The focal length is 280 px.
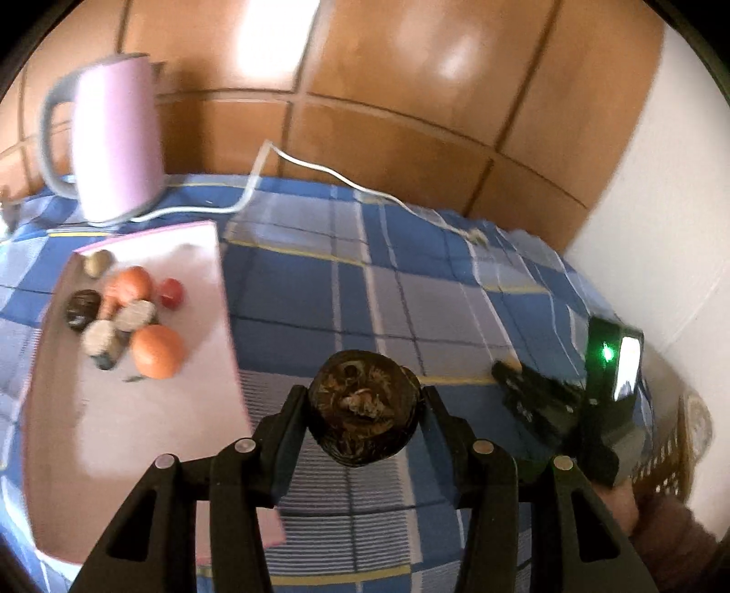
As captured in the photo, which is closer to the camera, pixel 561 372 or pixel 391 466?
pixel 391 466

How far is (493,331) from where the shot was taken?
12.52 inches

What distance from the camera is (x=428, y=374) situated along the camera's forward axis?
0.808ft

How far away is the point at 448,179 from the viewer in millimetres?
486

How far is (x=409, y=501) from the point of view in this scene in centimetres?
16.1

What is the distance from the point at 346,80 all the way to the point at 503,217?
44.5cm

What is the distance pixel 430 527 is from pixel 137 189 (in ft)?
1.58

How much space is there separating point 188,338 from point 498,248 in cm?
52.4

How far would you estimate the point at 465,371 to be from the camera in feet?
0.86

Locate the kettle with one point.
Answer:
[114,137]

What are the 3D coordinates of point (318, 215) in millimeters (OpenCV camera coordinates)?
(-63, -146, 378)

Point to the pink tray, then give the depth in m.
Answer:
(137, 411), 0.142 m

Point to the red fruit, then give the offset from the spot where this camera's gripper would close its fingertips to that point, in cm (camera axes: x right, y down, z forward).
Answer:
(171, 292), offset (-15.9, -5.6, 6.4)

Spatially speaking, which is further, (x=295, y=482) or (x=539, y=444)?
(x=539, y=444)

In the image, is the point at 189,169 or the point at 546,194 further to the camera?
the point at 546,194

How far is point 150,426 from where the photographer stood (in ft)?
0.46

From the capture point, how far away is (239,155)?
40.2 cm

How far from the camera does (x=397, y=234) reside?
0.40 meters

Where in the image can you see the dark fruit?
(363,411)

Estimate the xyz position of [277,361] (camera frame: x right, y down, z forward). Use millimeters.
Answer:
(-67, 35, 212)

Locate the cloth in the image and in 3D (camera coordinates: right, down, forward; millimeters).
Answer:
(411,283), at (59, -41, 333)

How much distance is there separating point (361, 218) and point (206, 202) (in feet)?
0.76
